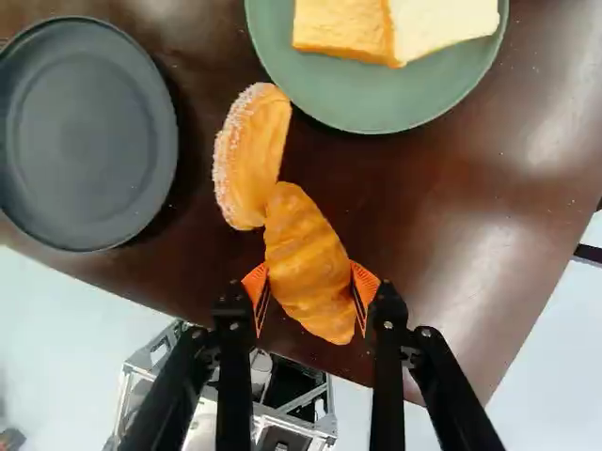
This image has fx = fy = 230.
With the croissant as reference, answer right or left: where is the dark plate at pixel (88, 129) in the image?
left

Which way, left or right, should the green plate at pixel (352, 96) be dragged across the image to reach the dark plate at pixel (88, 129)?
left

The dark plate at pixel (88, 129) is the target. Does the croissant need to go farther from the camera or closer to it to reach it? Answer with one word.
farther

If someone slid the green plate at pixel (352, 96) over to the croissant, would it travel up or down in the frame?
down

